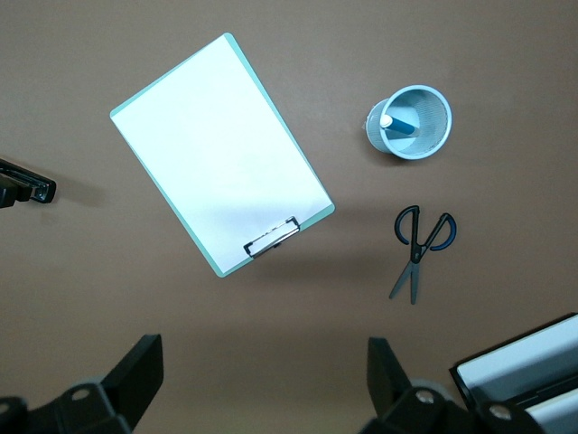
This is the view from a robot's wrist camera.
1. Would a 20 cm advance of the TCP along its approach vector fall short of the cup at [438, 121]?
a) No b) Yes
b)
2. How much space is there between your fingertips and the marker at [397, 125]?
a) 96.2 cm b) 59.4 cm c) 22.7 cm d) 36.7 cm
d)
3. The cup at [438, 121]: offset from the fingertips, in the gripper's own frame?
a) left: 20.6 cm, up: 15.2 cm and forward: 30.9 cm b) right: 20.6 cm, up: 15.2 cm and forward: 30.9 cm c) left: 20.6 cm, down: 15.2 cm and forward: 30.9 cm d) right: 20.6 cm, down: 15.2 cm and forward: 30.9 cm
b)
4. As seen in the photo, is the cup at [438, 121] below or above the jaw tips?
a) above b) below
a)
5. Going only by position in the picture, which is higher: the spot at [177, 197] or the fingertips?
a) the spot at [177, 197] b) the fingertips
a)
